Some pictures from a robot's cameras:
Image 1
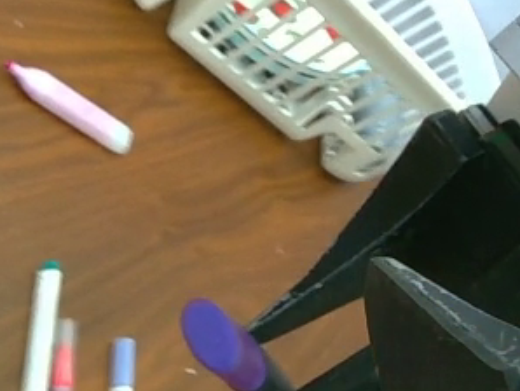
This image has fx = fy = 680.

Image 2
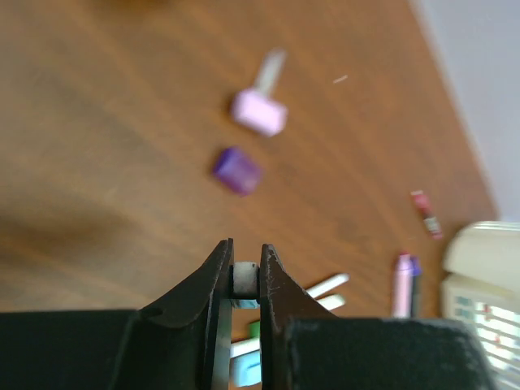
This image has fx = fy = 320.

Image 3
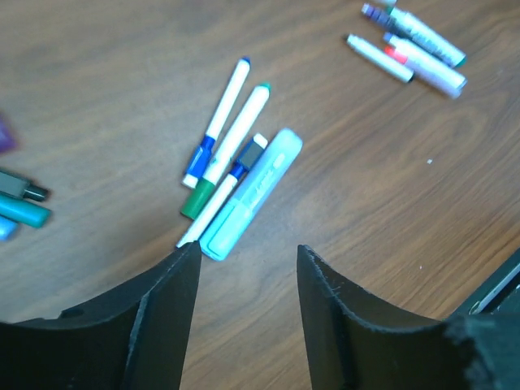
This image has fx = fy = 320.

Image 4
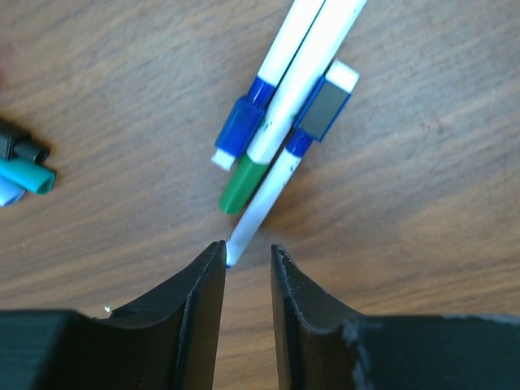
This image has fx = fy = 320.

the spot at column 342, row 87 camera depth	12.2 centimeters.
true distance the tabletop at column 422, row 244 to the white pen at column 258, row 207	8.5 centimeters.
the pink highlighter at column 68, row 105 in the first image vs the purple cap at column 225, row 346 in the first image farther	The pink highlighter.
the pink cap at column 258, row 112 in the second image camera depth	23.8 centimeters.
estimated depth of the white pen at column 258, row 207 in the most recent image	14.9 centimeters.
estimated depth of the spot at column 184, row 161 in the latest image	15.2 centimeters.
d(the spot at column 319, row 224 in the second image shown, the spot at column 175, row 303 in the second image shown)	25.4 centimeters.
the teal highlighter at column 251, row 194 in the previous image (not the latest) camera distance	24.2 centimeters.
